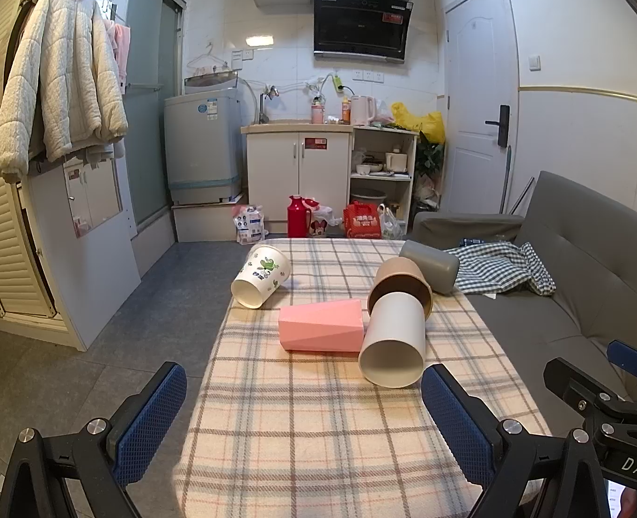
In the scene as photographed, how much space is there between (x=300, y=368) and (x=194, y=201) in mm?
1857

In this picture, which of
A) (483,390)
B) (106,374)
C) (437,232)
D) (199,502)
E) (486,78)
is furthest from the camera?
(486,78)

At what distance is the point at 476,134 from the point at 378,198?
86.7 centimetres

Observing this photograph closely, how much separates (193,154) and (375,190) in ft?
4.412

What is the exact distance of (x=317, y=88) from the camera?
200.8 centimetres

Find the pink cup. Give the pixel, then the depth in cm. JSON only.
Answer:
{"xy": [320, 327], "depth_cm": 31.3}

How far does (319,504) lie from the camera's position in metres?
0.169

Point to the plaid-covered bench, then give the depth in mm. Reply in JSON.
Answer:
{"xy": [314, 455], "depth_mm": 214}

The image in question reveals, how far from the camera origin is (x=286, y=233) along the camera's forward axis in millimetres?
2077

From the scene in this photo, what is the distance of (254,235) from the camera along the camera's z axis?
1.928 meters

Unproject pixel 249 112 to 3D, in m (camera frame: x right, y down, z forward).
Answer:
(-0.530, -1.179, 2.036)

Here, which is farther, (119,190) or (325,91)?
(325,91)

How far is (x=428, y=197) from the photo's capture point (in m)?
2.249

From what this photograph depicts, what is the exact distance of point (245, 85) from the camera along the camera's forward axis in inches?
76.72

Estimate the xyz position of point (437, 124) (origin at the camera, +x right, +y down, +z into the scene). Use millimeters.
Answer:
(902, -1025, 1872)

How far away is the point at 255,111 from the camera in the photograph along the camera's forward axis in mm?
2040

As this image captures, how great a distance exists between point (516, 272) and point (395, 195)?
4.761ft

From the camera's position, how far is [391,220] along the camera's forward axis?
189.4 centimetres

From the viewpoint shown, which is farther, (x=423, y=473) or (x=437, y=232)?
(x=437, y=232)
